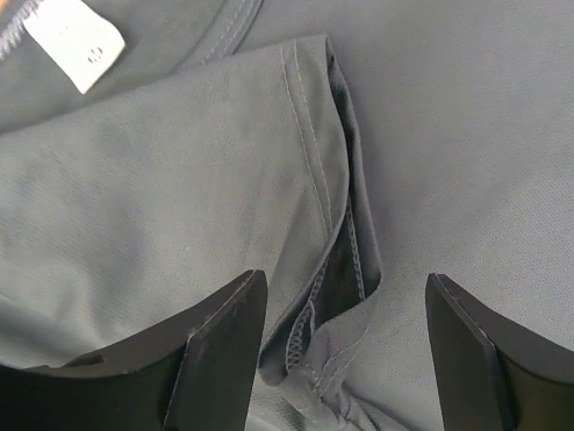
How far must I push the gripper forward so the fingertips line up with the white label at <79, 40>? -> In the pointing direction, the distance still to close between the jaws and the white label at <79, 40> is 72 mm.
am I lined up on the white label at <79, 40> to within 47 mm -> no
